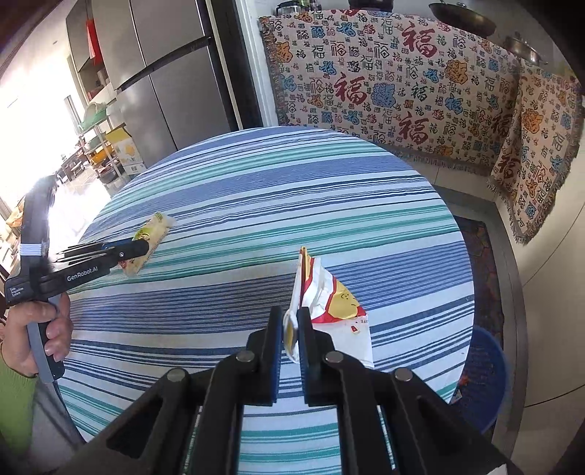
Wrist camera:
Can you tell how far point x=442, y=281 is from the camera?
Point x=442, y=281 sits about 18.6 cm away.

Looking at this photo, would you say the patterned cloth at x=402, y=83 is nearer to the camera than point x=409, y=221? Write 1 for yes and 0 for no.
0

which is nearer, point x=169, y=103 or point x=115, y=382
Point x=115, y=382, it seems.

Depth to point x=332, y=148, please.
The depth is 36.9 cm.

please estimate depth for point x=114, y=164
Maybe 141.8 cm.

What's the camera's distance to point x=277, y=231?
25.3 cm.

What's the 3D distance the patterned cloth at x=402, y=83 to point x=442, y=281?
approx 72.3 cm

